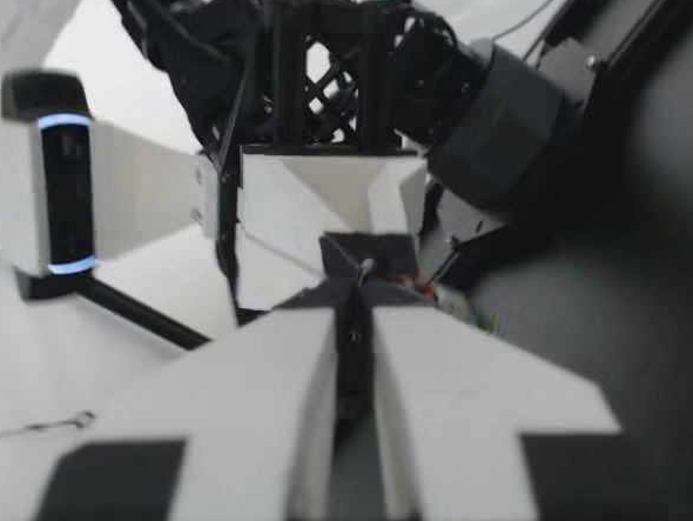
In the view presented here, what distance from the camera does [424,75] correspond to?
0.596 meters

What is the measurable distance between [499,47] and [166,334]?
20.32 inches

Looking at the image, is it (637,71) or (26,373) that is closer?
(637,71)

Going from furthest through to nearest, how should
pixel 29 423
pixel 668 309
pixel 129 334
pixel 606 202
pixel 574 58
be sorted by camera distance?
pixel 129 334 → pixel 29 423 → pixel 574 58 → pixel 606 202 → pixel 668 309

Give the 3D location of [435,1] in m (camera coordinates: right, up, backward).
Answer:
(0.118, 0.345, -0.995)

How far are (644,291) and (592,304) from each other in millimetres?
44

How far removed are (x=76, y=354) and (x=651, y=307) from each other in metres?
0.628

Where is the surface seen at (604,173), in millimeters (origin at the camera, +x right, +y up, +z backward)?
(189, 64, -546)

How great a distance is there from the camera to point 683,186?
0.459 m

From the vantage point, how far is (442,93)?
1.980 ft

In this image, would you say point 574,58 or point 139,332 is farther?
point 139,332

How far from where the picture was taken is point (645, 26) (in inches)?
22.52

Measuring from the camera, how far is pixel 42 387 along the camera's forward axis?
78.6 centimetres

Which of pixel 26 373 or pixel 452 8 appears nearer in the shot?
pixel 26 373

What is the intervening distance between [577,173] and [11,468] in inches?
22.75

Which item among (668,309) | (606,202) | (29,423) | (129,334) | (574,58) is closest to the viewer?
(668,309)

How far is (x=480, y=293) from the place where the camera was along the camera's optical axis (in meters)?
0.623

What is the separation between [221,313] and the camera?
0.937m

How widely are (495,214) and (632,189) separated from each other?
0.448 feet

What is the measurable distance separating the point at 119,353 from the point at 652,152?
61.6cm

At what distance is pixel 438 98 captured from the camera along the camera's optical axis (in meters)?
0.605

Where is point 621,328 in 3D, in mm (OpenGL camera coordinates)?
(164, -41, -444)

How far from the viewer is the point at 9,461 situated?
2.358 feet
